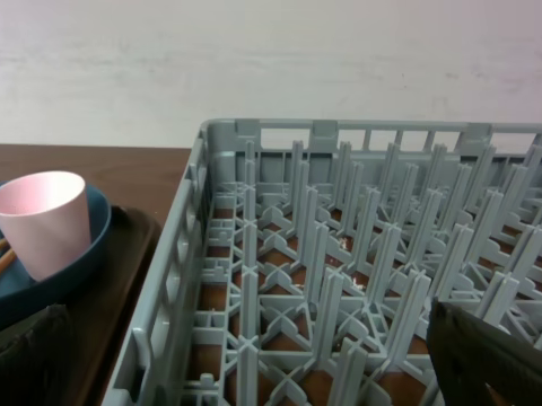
measured fingertip distance to the pink cup located at (50, 244): 25.8 cm
